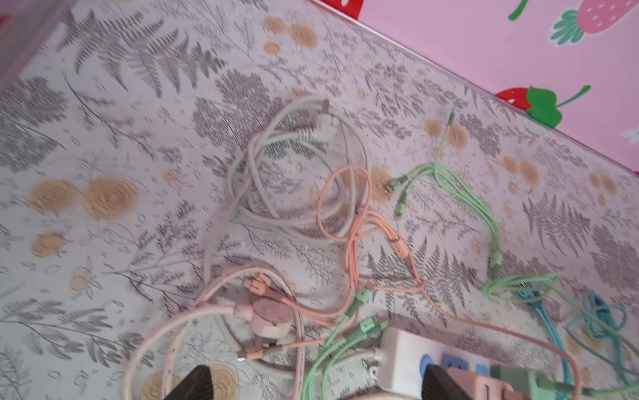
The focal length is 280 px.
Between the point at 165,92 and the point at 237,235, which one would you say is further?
the point at 165,92

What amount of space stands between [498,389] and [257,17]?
0.465 metres

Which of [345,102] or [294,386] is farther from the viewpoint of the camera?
[345,102]

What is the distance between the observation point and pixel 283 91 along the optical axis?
35.0 centimetres

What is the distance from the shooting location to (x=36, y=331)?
19.6 cm

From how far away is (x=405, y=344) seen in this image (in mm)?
253

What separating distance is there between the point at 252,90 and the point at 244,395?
297 mm

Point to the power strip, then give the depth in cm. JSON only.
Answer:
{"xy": [401, 352], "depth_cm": 24.8}

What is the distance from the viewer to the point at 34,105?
25.4 centimetres

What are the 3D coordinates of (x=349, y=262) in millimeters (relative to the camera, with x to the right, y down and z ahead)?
(30, 60, 273)

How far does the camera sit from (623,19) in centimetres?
40.5

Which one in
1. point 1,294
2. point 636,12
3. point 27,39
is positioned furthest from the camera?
point 636,12

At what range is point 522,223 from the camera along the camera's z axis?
407 millimetres

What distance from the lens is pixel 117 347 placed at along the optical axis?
20.7 centimetres

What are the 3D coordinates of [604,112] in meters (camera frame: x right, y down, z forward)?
(0.522, -0.146, 0.517)

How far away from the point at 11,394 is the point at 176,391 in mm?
214

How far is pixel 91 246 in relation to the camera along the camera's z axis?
0.227 metres

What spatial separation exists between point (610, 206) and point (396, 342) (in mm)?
531
